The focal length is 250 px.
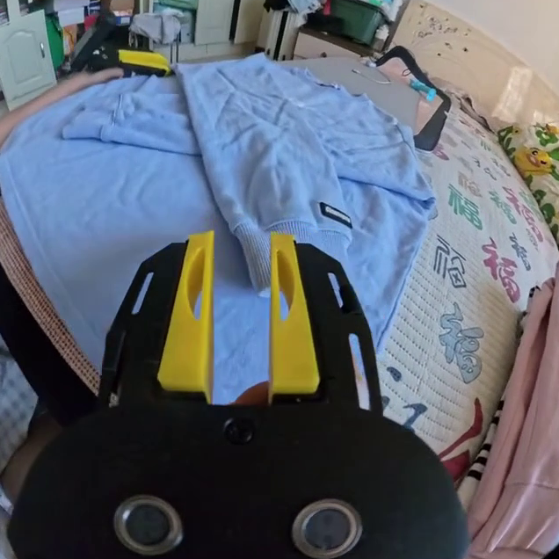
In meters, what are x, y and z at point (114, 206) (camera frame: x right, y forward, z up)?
(-0.148, 0.185, 0.062)

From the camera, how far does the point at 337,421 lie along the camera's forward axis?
0.054 meters

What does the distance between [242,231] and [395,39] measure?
215.0 cm

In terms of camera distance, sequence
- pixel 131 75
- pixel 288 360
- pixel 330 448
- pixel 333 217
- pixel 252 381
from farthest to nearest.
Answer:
pixel 131 75
pixel 333 217
pixel 252 381
pixel 288 360
pixel 330 448

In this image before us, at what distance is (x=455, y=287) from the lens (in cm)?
28.0

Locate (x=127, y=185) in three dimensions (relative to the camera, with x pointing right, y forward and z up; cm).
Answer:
(-14.6, 19.9, 8.9)

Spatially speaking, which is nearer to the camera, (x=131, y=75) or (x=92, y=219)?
(x=92, y=219)

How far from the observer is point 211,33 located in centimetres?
142.3

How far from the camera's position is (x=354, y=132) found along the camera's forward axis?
0.372 m

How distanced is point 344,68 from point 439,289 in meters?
0.931

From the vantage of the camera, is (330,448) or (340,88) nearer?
(330,448)

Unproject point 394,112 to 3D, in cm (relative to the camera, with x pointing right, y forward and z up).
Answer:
(33.0, 54.4, 43.0)

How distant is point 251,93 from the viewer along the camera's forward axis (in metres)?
0.358

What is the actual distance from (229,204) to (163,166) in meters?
0.094

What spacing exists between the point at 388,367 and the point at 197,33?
2526mm

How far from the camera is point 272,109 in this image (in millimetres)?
335

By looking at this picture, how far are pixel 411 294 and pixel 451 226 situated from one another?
0.180m

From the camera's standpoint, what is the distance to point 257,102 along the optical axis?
34.0 cm

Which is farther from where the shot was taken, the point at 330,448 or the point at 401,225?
the point at 401,225

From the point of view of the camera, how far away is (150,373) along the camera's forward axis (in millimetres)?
61

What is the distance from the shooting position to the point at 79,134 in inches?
7.81

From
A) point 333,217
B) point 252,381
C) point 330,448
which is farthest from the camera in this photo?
point 333,217

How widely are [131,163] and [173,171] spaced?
50 millimetres
